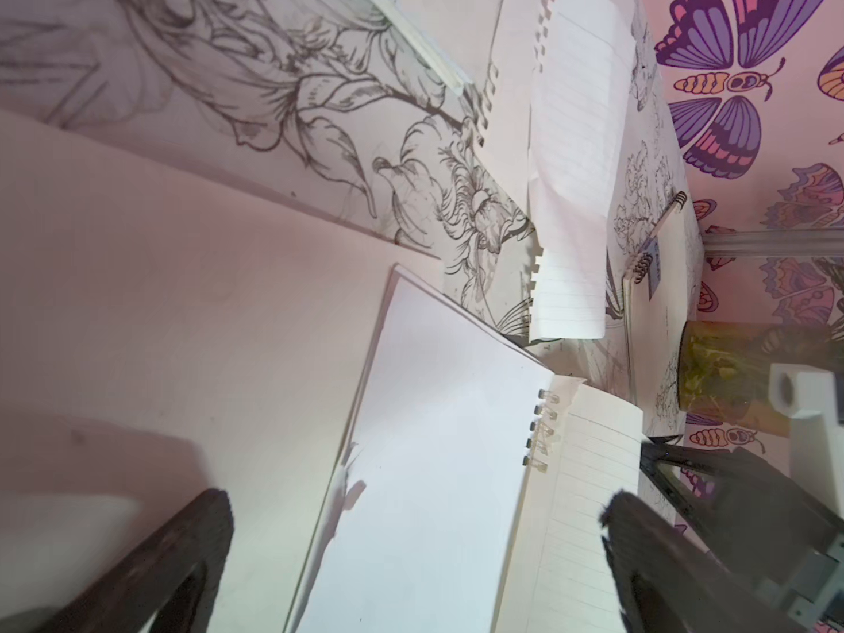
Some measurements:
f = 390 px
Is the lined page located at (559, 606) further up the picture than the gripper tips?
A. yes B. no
B.

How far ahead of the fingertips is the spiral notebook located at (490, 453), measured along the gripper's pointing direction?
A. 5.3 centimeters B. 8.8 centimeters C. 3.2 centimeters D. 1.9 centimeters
B.

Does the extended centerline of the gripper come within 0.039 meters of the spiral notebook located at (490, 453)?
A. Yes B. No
B.

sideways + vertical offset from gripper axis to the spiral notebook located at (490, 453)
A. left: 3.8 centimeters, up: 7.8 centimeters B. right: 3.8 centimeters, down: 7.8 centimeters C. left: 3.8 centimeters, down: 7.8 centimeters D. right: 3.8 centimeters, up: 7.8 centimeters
B.

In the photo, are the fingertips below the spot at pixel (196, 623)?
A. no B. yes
A.

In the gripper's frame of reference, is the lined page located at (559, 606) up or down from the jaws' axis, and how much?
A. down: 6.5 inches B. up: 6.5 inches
A.

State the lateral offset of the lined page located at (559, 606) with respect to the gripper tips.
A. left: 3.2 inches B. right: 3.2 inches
B.

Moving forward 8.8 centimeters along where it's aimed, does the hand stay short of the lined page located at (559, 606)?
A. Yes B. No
B.

